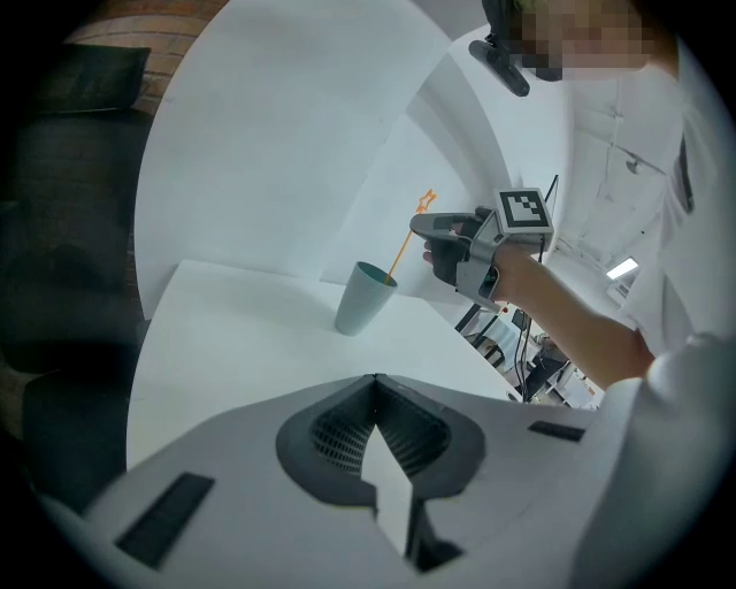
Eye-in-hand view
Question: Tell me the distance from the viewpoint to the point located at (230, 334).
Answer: 19 centimeters

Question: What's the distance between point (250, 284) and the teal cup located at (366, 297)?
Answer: 22 centimeters

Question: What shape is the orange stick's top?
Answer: A star outline

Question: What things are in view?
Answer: A cup on a white table, an orange stick with a star, a person wearing a hand-held gripper device, white panels, a brick wall and a ceiling light.

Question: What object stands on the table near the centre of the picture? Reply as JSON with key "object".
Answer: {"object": "cup"}

